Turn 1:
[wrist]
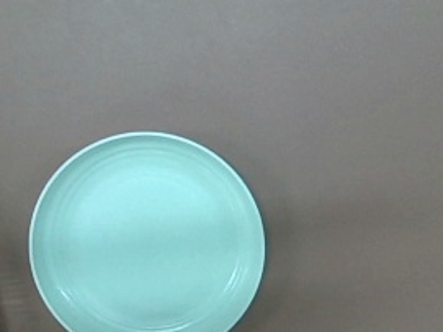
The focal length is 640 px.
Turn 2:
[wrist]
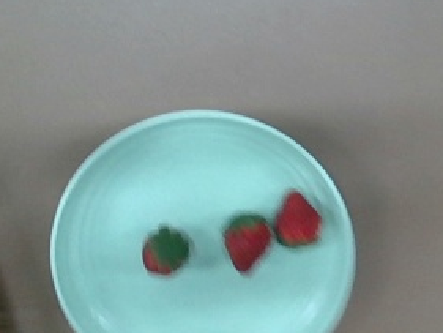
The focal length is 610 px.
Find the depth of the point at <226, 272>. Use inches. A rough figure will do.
17

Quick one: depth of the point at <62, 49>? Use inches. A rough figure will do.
15

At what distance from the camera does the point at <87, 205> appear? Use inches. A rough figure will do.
16

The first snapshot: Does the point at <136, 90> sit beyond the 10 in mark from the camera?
Yes

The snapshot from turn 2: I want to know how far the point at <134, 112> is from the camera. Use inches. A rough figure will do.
16

